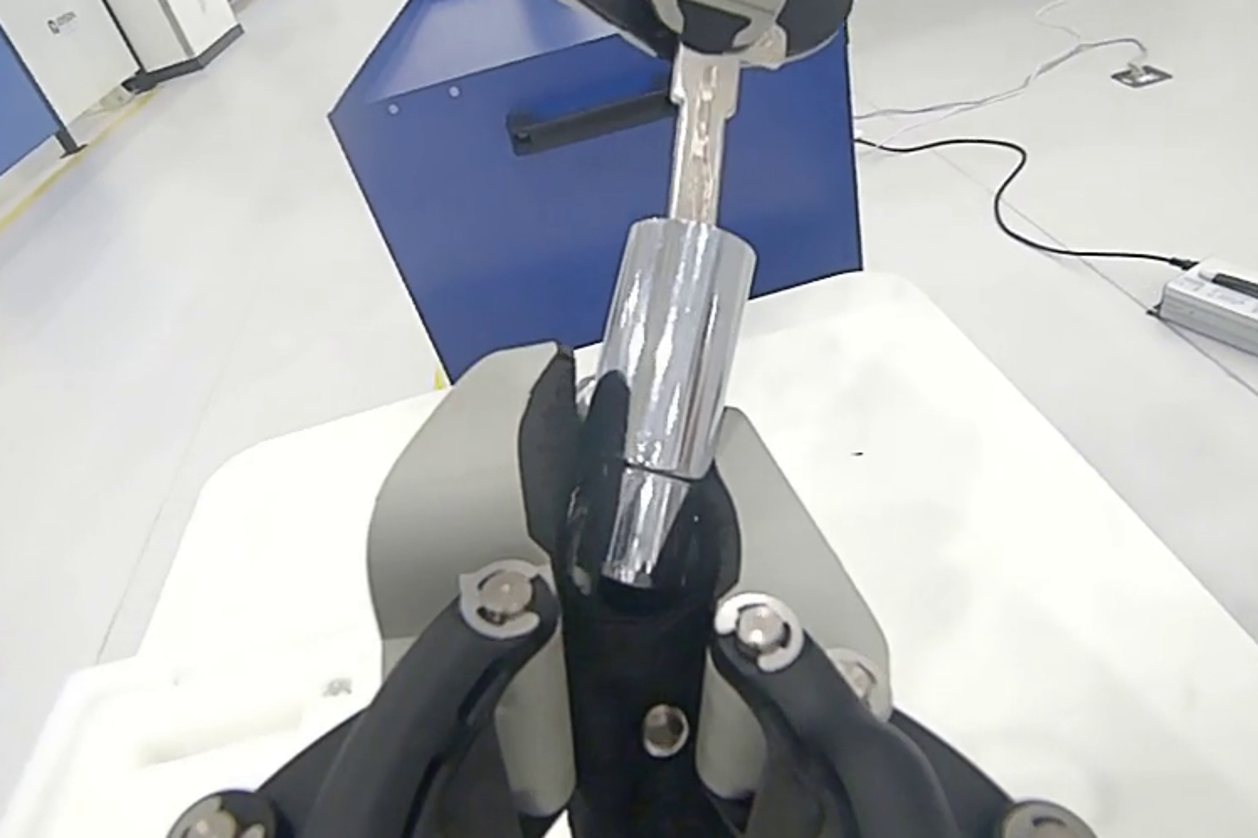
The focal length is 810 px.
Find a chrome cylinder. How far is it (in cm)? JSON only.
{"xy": [668, 382], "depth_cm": 10.7}
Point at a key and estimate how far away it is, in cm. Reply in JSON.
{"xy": [700, 142], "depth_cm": 12.3}
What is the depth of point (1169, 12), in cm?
254.5
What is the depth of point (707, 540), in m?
0.11
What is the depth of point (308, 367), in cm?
200.6
